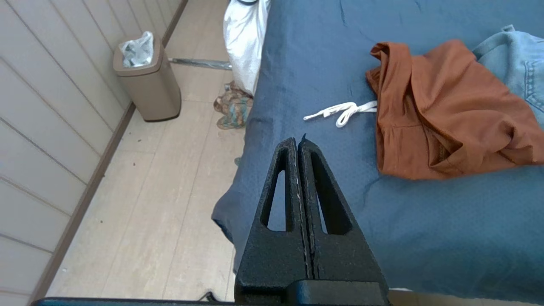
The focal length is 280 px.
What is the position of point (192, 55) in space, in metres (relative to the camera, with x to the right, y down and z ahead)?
(-0.435, -0.563, 1.519)

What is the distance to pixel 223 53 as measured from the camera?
1.52 meters

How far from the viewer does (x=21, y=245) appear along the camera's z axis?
0.87m

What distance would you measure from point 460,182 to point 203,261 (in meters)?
0.82

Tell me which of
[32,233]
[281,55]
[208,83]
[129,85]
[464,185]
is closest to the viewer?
[464,185]

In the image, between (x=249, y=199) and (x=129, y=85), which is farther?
(x=129, y=85)

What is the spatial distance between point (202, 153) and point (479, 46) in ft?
3.25

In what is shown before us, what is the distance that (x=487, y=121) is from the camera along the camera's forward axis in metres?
0.43

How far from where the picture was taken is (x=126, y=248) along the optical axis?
1.01m

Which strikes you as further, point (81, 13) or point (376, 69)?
point (81, 13)

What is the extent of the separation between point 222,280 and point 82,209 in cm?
61.9

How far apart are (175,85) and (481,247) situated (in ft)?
4.09

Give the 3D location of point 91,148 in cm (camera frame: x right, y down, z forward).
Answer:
(-71.2, -3.5, 109.4)

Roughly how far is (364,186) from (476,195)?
7.24 inches

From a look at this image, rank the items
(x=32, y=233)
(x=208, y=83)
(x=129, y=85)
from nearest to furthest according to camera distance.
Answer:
(x=32, y=233) → (x=129, y=85) → (x=208, y=83)

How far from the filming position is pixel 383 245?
453 millimetres

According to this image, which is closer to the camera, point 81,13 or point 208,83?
point 81,13

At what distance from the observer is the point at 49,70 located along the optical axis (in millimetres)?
877

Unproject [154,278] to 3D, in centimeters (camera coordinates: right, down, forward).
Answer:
(-40.4, 41.5, 95.1)

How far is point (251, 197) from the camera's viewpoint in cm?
49.6

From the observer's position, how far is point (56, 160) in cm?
94.2

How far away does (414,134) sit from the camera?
438mm

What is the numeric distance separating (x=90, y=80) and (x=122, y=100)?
0.20 meters
